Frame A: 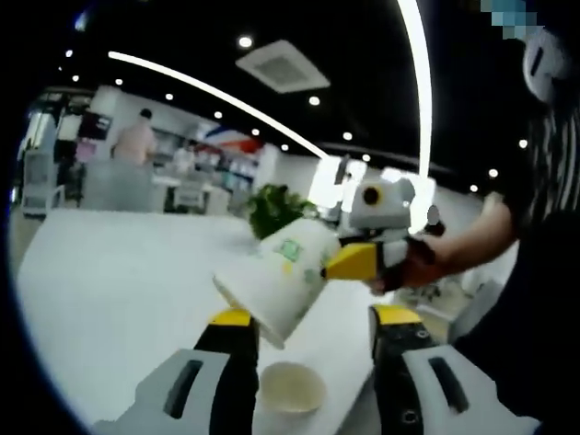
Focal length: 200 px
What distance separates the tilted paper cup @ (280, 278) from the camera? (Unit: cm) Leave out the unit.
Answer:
10.8
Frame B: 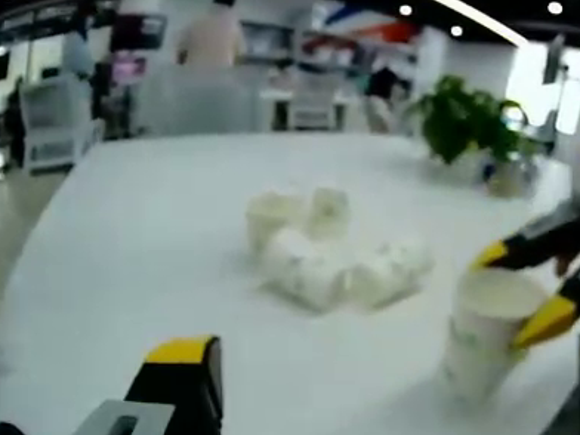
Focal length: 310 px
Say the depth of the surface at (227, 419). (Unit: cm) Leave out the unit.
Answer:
21.7
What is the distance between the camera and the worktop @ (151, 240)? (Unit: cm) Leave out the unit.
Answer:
45.7
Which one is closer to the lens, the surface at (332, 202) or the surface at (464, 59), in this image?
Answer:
surface at (332, 202)
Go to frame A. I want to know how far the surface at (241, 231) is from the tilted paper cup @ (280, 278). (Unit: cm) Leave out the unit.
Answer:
106.2
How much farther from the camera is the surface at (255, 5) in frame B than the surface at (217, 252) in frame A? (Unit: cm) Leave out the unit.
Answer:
366.0
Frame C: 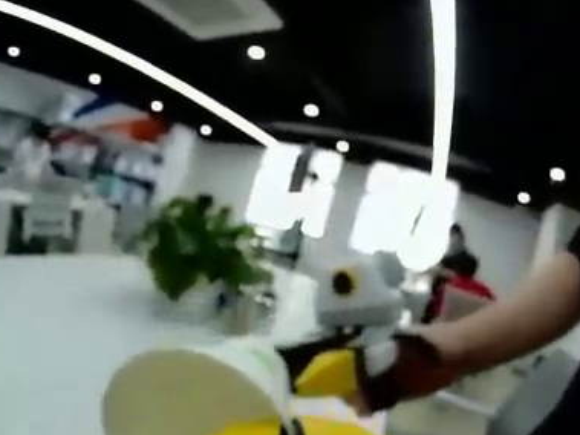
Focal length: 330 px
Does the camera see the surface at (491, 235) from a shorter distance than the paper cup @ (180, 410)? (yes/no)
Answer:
No
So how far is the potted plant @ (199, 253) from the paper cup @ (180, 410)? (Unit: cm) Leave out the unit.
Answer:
69.8
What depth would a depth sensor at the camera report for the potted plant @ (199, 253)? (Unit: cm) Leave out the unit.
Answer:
76.4
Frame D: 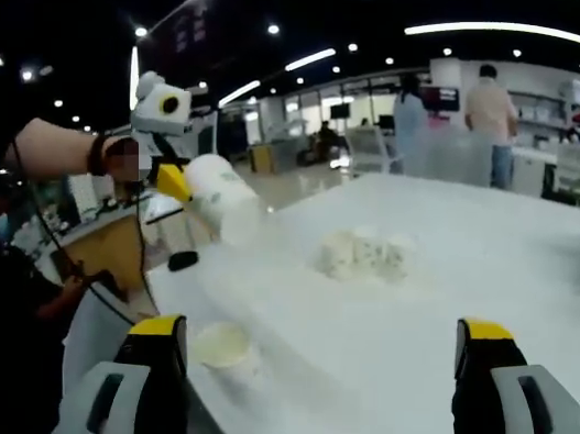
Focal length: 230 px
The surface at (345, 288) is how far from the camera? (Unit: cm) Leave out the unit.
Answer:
42.7
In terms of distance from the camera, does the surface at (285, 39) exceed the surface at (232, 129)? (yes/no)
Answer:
No
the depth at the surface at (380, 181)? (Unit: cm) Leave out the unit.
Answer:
106.7
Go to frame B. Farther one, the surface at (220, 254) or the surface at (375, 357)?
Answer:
surface at (220, 254)
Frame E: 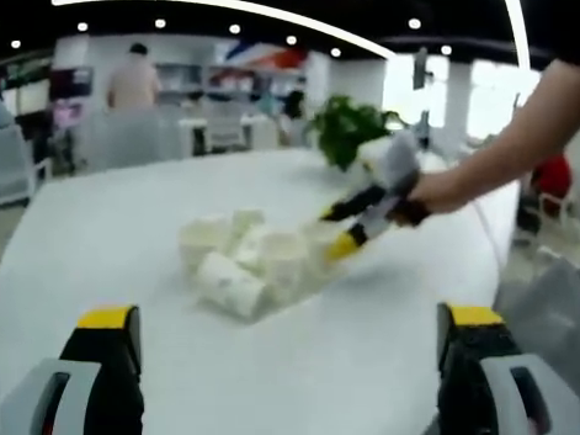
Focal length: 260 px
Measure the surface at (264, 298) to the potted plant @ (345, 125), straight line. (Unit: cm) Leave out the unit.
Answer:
60.8
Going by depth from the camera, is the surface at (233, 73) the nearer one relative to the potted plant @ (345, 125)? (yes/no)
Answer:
No
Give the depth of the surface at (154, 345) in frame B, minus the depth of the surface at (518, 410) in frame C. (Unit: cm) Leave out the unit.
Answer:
-56.8
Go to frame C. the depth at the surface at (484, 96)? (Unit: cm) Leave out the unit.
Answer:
290.1
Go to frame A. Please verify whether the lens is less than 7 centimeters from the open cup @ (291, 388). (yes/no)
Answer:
No
